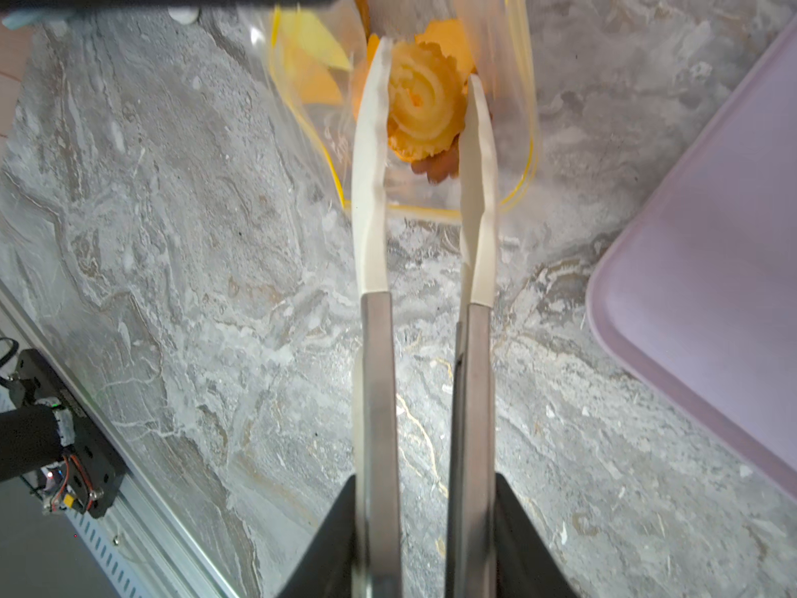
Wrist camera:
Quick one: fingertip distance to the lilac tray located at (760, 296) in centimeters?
18.2 centimeters
